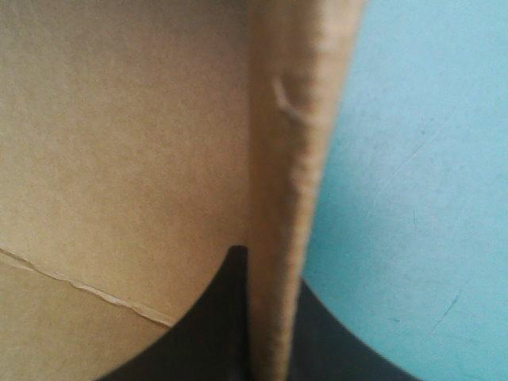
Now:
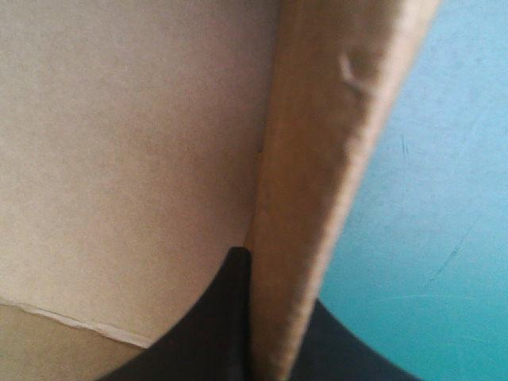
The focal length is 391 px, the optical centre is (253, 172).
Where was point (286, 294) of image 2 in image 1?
on the gripper
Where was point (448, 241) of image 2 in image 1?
[447, 290]
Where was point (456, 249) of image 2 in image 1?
[453, 296]
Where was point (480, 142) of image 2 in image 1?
[465, 220]
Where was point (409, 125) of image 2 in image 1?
[416, 204]
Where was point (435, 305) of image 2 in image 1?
[440, 341]
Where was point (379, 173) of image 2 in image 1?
[396, 235]
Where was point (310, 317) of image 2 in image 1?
on the gripper
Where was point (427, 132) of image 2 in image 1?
[428, 209]
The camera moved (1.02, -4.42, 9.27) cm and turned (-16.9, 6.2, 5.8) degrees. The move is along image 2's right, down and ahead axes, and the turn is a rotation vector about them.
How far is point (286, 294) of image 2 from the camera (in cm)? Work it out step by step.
In image 1: it moves with the camera, so can't triangulate
Depth by eye ≈ 9.0 cm
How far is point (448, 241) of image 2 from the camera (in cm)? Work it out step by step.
In image 1: (447, 290)
Lens distortion: small
Corrected for the turn = (447, 290) rotated by (16.9, -6.2, -5.8) degrees = (395, 153)
Parallax in y = 153 − 241 = -88 px
Pixels from centre = 153 − 172 = -19 px
Depth = (focal length × move down − pixels from centre × move ahead) ÷ parallax = (391 × (-4.42) − (-19) × 9.27) ÷ (-88) = (-1728.22 − (-176.13)) ÷ (-88) = -1552.09 ÷ (-88) = 17.6 cm
